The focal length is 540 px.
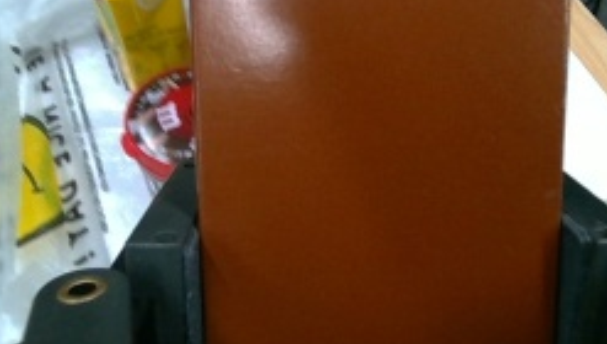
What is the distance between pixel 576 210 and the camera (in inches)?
3.03

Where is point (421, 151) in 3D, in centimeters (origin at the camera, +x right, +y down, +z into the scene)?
(1.6, -0.3, 7.2)

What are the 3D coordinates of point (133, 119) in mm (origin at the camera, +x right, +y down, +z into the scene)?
(-85, -27, 267)

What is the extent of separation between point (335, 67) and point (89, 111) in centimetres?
31.9

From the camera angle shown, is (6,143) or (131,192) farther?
(131,192)

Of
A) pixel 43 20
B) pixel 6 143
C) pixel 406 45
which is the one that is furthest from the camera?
pixel 43 20

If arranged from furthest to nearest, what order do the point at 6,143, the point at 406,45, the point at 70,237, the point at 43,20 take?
the point at 43,20 → the point at 70,237 → the point at 6,143 → the point at 406,45

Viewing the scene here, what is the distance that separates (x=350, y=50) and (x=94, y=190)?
0.952 feet

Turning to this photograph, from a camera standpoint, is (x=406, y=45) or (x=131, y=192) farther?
(x=131, y=192)

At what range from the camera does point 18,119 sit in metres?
0.288

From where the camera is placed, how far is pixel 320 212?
74 millimetres

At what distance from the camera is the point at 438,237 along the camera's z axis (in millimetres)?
74

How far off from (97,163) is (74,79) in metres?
0.070

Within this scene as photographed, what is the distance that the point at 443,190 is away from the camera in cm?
7.3

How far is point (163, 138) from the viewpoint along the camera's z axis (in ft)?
0.860

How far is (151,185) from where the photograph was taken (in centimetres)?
32.1

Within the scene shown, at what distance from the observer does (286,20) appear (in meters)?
0.071

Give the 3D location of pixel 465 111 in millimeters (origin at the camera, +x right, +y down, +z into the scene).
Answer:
(22, -8, 71)

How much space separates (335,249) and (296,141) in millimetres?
16

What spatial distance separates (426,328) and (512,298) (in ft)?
0.042

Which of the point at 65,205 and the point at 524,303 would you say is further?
the point at 65,205

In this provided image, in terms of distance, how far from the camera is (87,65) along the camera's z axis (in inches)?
14.60
